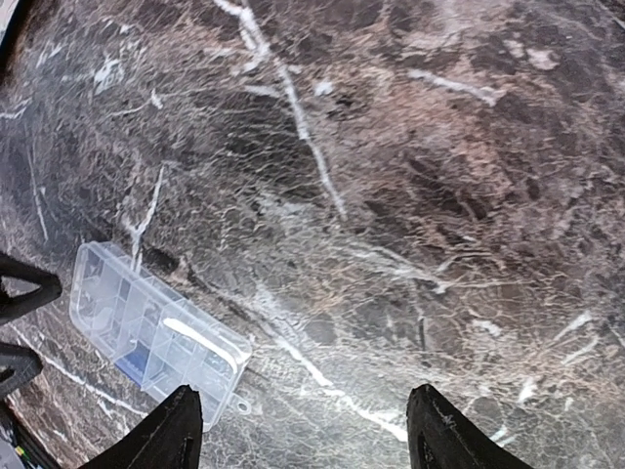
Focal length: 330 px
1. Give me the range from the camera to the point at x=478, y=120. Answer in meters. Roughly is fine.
0.13
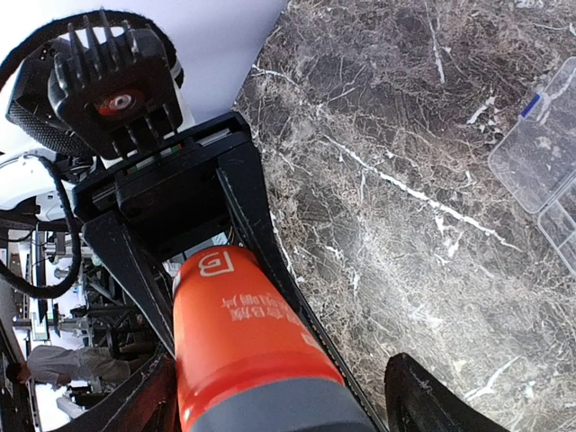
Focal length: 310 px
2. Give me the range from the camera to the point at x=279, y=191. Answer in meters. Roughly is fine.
0.47
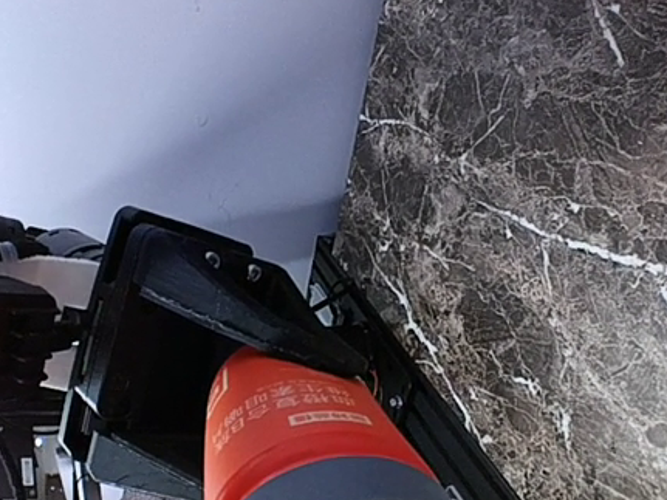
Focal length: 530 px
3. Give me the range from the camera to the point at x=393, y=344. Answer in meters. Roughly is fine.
0.56
